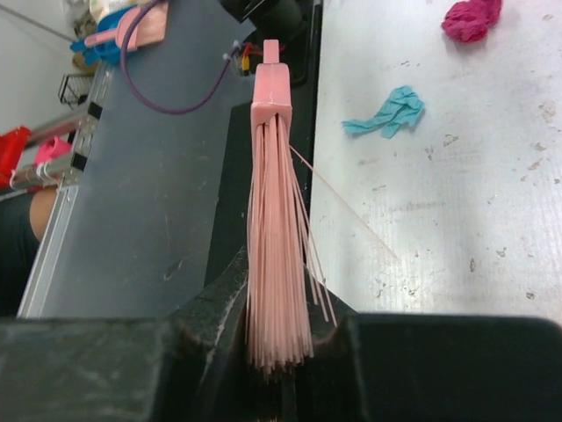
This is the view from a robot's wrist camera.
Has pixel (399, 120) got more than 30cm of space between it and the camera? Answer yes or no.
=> yes
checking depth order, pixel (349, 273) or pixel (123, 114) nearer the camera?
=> pixel (349, 273)
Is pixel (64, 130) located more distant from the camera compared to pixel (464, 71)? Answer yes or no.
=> yes
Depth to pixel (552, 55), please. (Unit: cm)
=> around 33.9cm
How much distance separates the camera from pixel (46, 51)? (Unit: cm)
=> around 275.8cm
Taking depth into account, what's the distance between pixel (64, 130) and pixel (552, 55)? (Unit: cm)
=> around 89.8cm
